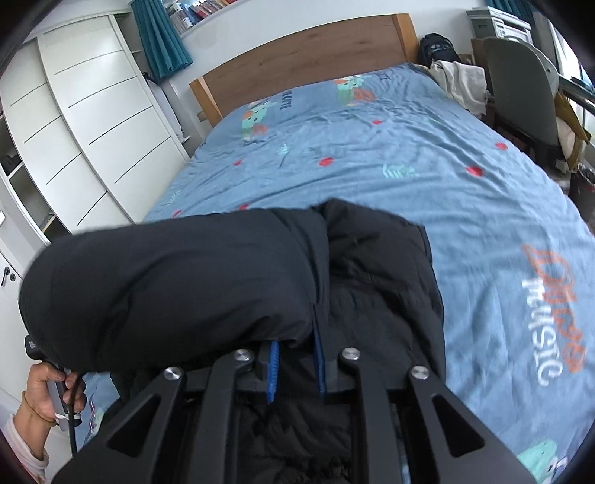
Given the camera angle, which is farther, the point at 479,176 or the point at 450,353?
the point at 479,176

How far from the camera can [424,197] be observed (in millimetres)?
355

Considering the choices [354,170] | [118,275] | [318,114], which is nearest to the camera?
[118,275]

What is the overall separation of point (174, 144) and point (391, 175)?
1585 millimetres

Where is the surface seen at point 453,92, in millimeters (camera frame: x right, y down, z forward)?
(797, -786, 713)

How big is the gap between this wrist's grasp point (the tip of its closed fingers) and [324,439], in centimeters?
11.2

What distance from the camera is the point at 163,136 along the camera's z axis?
4.203ft

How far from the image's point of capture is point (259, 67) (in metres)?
1.112

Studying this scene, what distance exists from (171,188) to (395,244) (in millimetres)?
1078

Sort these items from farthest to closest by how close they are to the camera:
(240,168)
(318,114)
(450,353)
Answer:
(318,114) → (240,168) → (450,353)

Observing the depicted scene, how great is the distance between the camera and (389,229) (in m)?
0.250

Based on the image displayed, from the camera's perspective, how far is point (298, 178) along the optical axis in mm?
548

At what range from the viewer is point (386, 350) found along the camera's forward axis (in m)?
0.160

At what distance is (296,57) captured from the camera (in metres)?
1.032

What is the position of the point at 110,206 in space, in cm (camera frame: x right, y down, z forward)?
(-102.7, -24.1, 94.6)

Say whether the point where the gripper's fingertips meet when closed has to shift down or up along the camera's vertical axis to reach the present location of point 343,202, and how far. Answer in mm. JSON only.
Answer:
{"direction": "up", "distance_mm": 99}

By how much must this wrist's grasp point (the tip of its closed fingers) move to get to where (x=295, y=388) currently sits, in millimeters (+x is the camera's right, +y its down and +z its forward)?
(0, 77, 33)

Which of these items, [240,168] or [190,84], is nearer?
[240,168]

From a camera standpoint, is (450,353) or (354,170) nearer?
(450,353)

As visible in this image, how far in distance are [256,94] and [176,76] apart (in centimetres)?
71.7

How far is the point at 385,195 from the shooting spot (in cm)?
39.7

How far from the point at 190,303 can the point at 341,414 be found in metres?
0.142

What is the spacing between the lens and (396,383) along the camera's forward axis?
0.063m

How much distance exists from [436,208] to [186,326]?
15.39 inches

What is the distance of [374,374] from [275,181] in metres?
0.567

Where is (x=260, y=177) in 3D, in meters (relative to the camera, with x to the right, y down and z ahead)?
(-0.100, -0.214, 0.641)

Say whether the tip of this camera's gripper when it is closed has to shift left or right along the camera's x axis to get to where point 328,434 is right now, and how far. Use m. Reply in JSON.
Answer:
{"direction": "right", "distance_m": 0.025}
